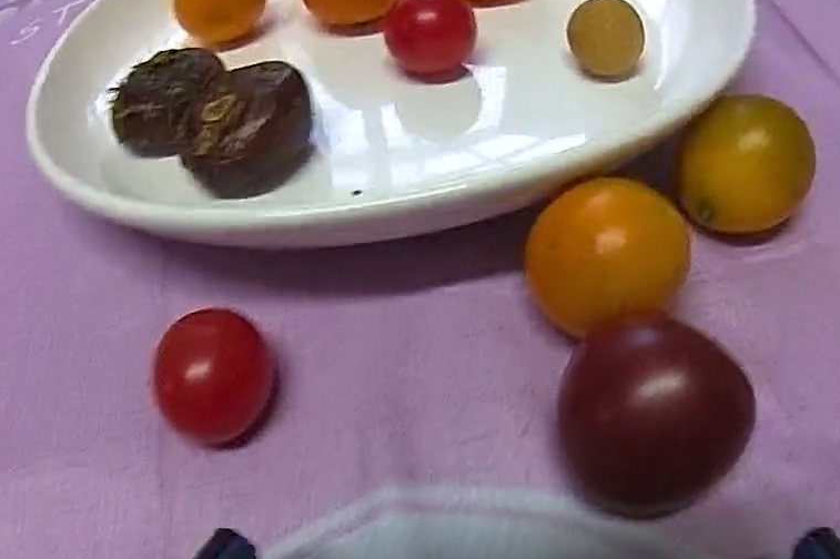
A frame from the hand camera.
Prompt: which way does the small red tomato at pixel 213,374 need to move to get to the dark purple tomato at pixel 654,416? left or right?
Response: Right.

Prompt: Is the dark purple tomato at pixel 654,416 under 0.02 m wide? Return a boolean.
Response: False

